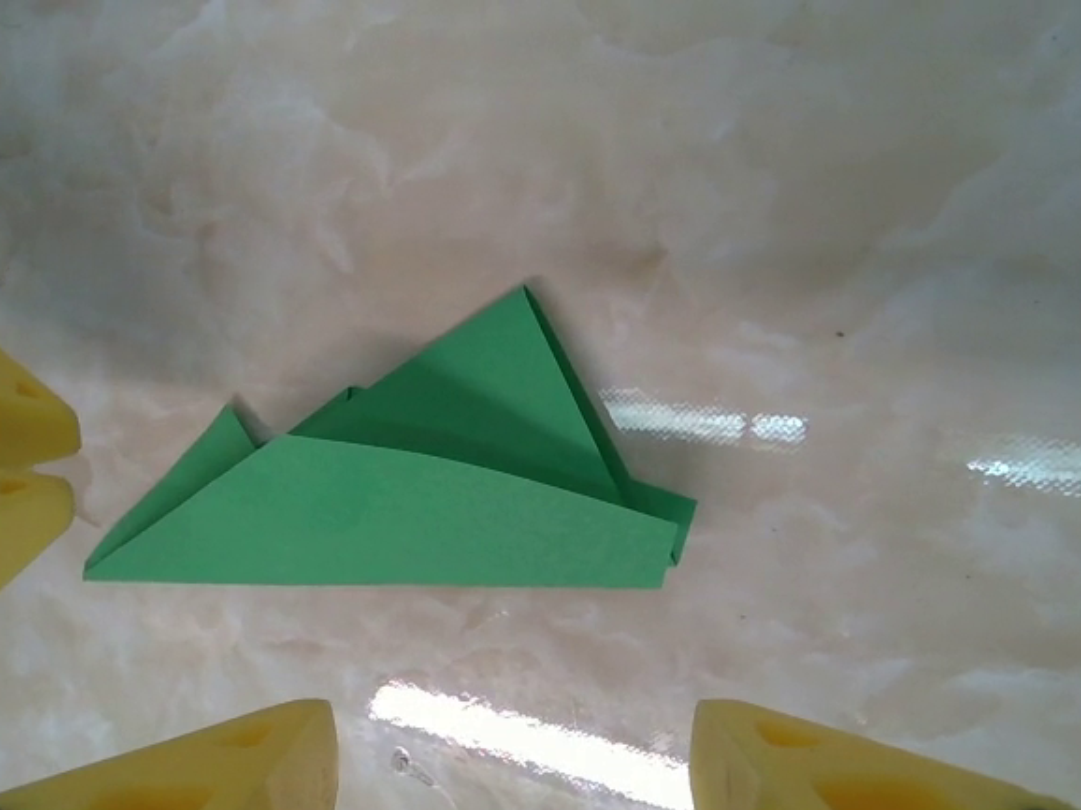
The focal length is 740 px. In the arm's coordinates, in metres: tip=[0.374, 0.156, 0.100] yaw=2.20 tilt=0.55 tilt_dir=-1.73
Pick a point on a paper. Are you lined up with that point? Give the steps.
Paper: pixel (466, 472)
Spot straight below the gripper: (657, 585)
Gap right in the image ~ -0.041 m
Gap up in the image ~ 0.026 m
Image right, in the arm's axes = (cos(yaw), sin(yaw)) = (cos(2.20), sin(2.20)) = (-0.589, 0.808)
Image up, in the arm's axes = (-sin(yaw), cos(yaw)) = (-0.808, -0.589)
Move = gap right * image right + gap up * image up = -0.041 * (-0.589, 0.808) + 0.026 * (-0.808, -0.589) = (0.003, -0.048) m
Target = tip + move = (0.374, 0.156) + (0.003, -0.048) = (0.377, 0.108) m
Length of the move = sqrt(0.003**2 + (-0.048)**2) = 0.048 m
Lined up (within 0.02 m)? 0.048 >= 0.02, so no
